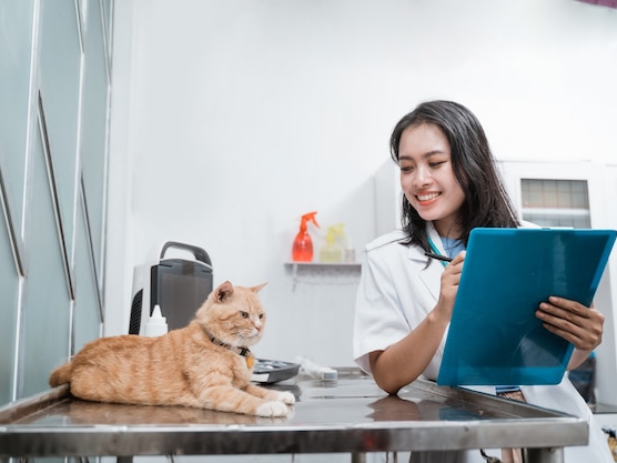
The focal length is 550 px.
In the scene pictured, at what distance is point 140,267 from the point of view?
1665 millimetres

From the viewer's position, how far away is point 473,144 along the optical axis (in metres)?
1.21

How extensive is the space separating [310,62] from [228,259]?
3.82 ft

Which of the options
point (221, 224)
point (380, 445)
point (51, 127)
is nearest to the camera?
point (380, 445)

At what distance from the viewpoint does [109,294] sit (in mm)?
2603

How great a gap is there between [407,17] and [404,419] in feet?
9.49

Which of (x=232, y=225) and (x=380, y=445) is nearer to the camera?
(x=380, y=445)

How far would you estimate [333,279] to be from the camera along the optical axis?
289 cm

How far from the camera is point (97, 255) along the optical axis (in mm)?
2400

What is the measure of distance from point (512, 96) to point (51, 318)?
2716 mm

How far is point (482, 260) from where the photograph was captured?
75cm

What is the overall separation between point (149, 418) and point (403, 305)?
0.64 metres

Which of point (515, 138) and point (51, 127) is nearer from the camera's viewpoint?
point (51, 127)

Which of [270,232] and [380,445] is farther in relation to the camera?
[270,232]

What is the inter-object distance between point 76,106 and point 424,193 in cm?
123

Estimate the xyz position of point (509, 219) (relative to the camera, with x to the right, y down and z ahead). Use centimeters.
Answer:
(46, -3, 125)

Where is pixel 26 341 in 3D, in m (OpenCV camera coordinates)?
(-0.61, 0.24, 1.20)

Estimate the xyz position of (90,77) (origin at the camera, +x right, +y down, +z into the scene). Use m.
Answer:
(-0.84, -0.59, 2.14)

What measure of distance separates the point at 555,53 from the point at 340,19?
1302mm

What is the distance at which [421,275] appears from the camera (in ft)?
3.81

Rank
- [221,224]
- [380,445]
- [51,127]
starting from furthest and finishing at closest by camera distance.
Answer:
1. [221,224]
2. [51,127]
3. [380,445]

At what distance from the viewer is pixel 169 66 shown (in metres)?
2.88

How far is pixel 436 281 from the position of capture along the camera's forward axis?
1156 millimetres
